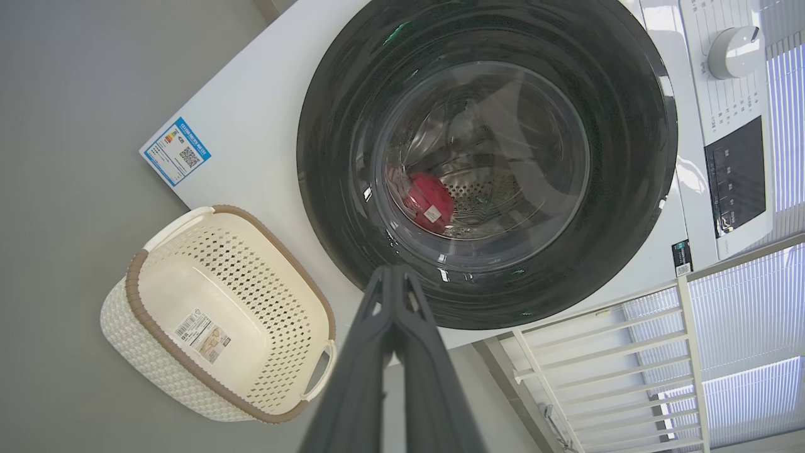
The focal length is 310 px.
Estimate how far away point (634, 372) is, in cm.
134.1
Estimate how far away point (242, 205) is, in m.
0.463
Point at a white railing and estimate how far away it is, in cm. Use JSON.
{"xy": [596, 395], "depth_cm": 141.9}
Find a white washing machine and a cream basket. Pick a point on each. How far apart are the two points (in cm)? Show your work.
White washing machine: at (546, 221), depth ≈ 43.5 cm
Cream basket: at (219, 323), depth ≈ 46.8 cm
Offset across the image ≈ 51.3 cm
Depth offset = 46.8 - 43.5 = 3.3 cm
Total distance = √(offset across the image² + depth offset²) = √(51.3² + 3.3²) = 51.4 cm
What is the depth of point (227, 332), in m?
0.472
